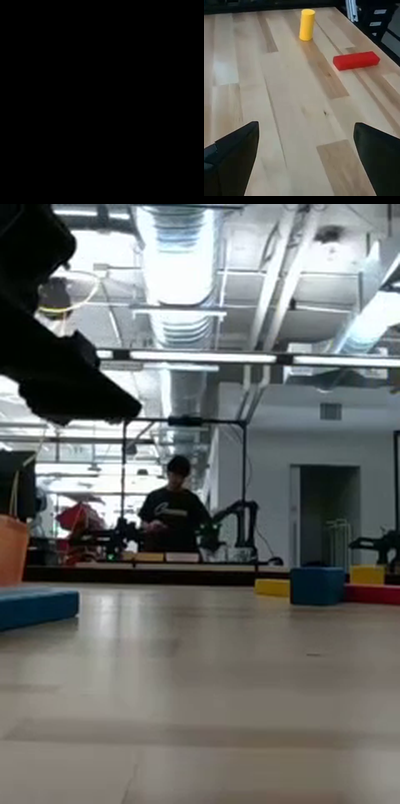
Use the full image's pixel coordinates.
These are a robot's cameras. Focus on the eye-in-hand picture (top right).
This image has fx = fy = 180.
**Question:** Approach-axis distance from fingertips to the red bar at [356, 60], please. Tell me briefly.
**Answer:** About 25.5 cm.

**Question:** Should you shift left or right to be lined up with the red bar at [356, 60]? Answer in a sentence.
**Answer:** For the red bar at [356, 60], it's right.

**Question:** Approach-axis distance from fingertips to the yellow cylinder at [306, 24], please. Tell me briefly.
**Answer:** 31.7 cm or so.

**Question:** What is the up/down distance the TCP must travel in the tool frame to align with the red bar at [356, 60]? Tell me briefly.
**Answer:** Estimate: 1.0 cm up.

